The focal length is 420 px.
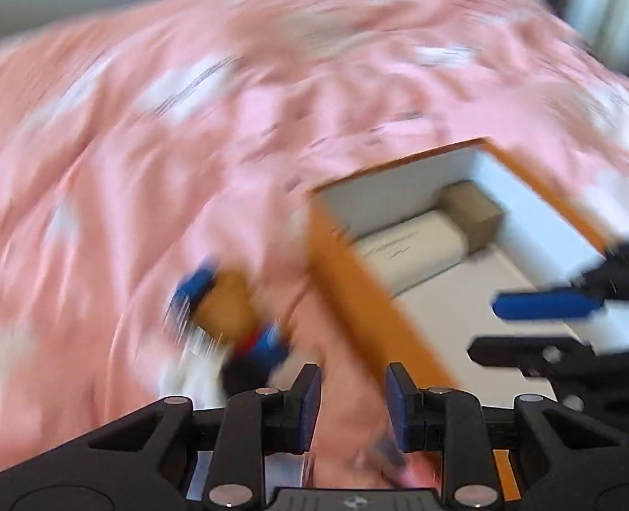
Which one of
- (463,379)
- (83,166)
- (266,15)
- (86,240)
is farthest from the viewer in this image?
(266,15)

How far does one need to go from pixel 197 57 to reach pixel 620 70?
6.699ft

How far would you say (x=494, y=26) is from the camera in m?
0.859

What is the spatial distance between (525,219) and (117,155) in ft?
1.580

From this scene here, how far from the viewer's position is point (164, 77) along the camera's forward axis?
0.585 m

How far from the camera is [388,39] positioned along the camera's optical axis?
80.6 cm

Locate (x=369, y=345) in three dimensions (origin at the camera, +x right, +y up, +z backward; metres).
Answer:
(0.042, -0.069, -0.318)

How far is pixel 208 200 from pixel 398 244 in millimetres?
210

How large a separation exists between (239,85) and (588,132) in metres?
0.522

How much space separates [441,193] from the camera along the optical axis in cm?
43.7

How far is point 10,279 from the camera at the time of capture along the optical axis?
1.241 ft

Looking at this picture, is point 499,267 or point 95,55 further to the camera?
point 95,55

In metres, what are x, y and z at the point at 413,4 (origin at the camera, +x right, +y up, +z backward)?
(0.245, 0.673, -0.949)

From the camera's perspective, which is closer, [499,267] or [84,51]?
[499,267]

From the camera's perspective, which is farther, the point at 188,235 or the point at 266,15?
the point at 266,15

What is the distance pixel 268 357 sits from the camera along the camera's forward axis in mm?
303

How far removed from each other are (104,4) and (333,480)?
74.52 inches

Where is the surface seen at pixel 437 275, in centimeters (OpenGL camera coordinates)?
(12.8, -2.0, -42.5)

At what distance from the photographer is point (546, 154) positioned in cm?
41.7

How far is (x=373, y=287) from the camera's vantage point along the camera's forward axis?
272 millimetres

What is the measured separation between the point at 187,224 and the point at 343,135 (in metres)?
0.248

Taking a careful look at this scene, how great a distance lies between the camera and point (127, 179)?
0.443m

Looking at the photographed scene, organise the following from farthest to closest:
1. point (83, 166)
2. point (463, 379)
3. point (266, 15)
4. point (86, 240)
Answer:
point (266, 15), point (83, 166), point (86, 240), point (463, 379)
